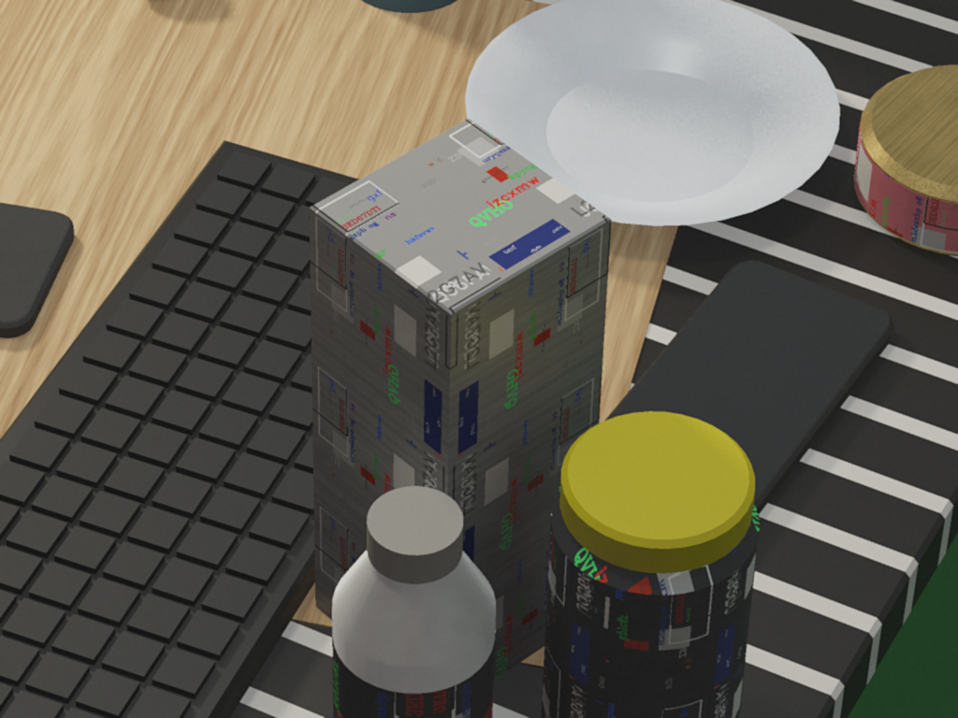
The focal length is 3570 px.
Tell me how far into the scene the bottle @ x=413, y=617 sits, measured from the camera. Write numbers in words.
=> one hundred eleven centimetres
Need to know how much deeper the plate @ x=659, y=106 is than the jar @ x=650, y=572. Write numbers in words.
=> thirty-five centimetres
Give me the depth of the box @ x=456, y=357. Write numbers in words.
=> one hundred ten centimetres
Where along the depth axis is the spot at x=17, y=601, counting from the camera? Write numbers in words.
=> one hundred twenty-three centimetres
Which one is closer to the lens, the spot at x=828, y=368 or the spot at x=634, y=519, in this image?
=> the spot at x=634, y=519
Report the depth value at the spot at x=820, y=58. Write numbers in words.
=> one hundred forty-nine centimetres
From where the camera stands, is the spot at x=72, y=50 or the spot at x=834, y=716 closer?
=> the spot at x=834, y=716
